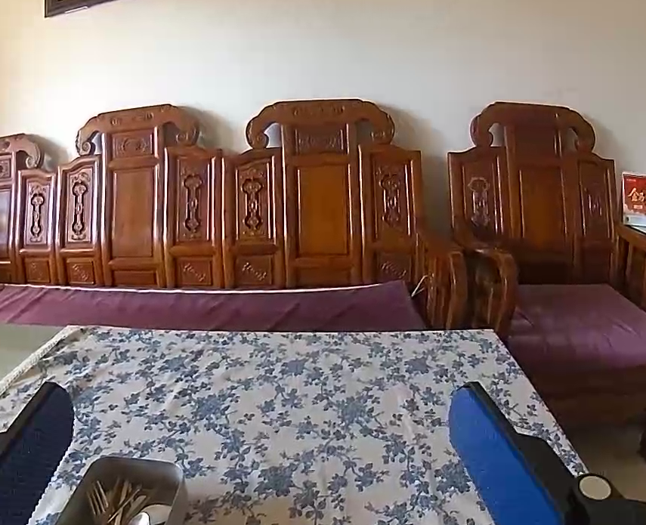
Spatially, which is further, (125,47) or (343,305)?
(125,47)

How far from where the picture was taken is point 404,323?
128.5cm

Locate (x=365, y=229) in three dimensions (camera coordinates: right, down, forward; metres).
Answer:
(0.147, -0.114, 1.606)

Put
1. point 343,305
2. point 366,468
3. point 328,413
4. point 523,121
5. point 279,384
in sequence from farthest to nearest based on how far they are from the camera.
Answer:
1. point 523,121
2. point 343,305
3. point 279,384
4. point 328,413
5. point 366,468

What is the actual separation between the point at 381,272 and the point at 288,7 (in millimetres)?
1023

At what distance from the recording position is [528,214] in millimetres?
1576

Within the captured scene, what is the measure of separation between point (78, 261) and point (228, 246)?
0.629 m

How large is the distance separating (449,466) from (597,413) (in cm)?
76.6

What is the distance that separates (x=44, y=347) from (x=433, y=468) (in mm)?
823

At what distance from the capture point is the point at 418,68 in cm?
156.9

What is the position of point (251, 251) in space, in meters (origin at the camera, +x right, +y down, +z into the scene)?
(-0.252, -0.037, 1.625)

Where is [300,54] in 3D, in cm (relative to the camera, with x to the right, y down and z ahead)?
(-6.6, -75.6, 157.4)

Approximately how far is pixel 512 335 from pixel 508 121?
0.842 metres

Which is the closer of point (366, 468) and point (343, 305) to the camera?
point (366, 468)

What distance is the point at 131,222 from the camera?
1.644m

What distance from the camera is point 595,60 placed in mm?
1501

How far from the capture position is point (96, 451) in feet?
1.900

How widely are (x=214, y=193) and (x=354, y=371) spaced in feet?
3.322

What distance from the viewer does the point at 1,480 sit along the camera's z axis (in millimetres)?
68

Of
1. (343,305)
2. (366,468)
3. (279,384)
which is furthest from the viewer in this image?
(343,305)

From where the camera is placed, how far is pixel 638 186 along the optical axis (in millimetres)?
1532

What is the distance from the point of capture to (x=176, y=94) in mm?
1622

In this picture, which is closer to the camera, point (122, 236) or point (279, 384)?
point (279, 384)
